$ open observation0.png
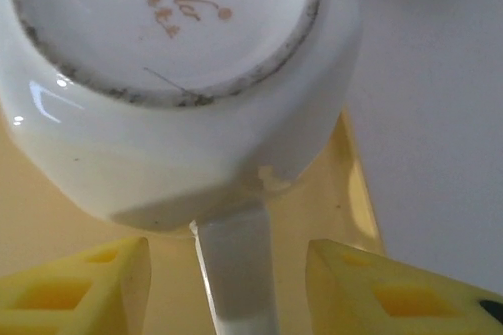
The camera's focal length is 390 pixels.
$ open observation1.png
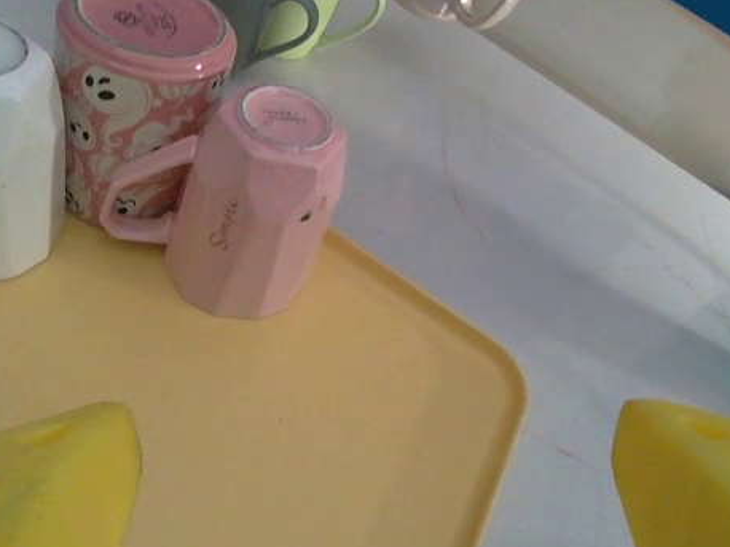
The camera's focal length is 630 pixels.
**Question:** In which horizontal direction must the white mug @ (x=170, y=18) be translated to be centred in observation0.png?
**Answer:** Right.

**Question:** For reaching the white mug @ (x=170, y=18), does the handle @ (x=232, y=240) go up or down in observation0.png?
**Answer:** Up.

